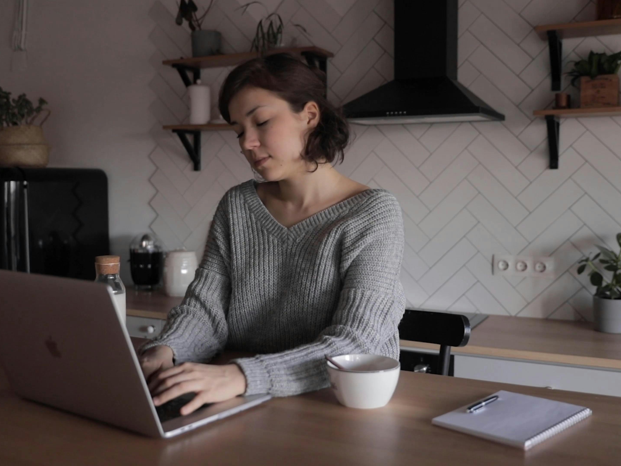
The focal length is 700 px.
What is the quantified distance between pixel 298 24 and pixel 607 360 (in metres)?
1.75

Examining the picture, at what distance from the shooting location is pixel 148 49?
3.21 meters

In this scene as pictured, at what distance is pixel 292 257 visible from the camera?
1444 millimetres

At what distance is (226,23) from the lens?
302 cm

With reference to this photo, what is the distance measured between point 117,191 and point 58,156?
0.41m

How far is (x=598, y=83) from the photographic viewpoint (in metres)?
2.31

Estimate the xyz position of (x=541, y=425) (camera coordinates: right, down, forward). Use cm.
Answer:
(30, 25, 91)

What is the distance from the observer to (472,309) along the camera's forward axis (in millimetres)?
2666

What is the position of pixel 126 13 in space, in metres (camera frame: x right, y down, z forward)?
(-0.86, -1.02, 3.25)

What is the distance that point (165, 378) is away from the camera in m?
1.01

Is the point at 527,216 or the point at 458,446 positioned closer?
the point at 458,446

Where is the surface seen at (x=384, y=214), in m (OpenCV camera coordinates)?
(0.15, -0.04, 1.39)

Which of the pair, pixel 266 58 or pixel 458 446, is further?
pixel 266 58

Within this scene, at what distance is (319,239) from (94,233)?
2.11 meters

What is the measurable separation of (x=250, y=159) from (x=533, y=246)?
147 centimetres

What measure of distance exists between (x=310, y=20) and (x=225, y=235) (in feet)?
5.18

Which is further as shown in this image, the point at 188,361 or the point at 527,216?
the point at 527,216

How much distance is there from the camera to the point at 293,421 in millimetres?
947

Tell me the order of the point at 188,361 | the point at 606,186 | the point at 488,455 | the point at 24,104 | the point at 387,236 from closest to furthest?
the point at 488,455
the point at 188,361
the point at 387,236
the point at 606,186
the point at 24,104

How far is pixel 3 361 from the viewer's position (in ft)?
3.37

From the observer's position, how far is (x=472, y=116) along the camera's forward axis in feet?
7.62

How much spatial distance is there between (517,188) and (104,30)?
2043mm

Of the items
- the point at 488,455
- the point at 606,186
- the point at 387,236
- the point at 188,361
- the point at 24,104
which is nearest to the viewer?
the point at 488,455
